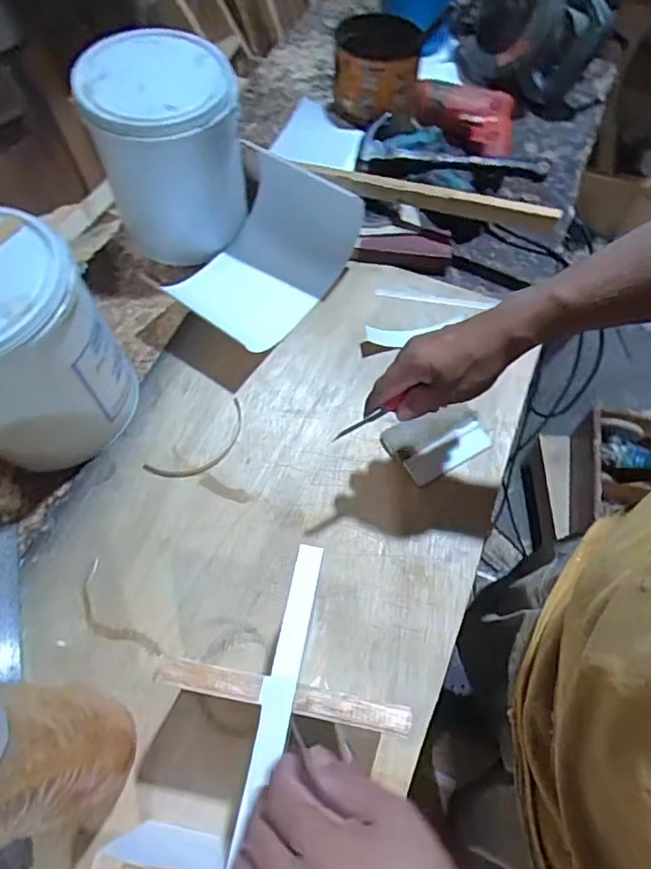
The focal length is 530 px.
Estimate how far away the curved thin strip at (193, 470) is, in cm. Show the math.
Edges: (144, 471), (239, 400)
True span ≈ 13.2 cm
Apparent span = √((239 − 144)² + (471 − 400)²) = 119 px
Depth = focal length × true span ÷ apparent span = 530 × 13.2 ÷ 119 = 58.8 cm
